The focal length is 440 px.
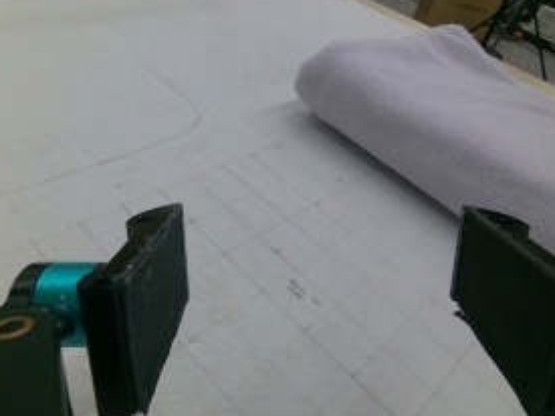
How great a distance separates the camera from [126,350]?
0.227 ft

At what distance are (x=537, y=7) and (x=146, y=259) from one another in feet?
11.468

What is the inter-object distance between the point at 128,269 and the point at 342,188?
0.587 ft

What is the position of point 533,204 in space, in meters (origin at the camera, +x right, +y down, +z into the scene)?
(0.120, -0.001, 0.204)

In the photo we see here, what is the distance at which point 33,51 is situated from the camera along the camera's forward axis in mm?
281

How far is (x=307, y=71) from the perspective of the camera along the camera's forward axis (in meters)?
0.265

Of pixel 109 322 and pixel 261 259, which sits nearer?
pixel 109 322

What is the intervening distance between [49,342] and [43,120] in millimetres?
202

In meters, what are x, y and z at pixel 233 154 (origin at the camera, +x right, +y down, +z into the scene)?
(-0.024, -0.029, 0.241)

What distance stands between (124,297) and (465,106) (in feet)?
0.858

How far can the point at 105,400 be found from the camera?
0.233 ft

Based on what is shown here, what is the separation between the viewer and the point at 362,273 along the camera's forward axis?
19.5 cm

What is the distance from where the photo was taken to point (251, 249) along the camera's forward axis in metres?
0.192

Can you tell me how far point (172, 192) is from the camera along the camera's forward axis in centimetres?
20.8

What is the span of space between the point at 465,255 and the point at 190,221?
0.128 meters

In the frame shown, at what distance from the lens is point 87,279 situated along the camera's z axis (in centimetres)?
6.9

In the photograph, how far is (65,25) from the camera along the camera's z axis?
0.318 meters

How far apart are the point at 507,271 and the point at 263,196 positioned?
0.484 ft

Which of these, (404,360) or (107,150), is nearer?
(404,360)

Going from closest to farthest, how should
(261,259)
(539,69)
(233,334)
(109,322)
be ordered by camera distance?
1. (109,322)
2. (233,334)
3. (261,259)
4. (539,69)

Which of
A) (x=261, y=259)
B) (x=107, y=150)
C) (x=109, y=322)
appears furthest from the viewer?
(x=107, y=150)

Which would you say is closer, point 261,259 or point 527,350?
point 527,350

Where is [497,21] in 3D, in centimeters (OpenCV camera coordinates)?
(126.2, -107.1, 251.0)
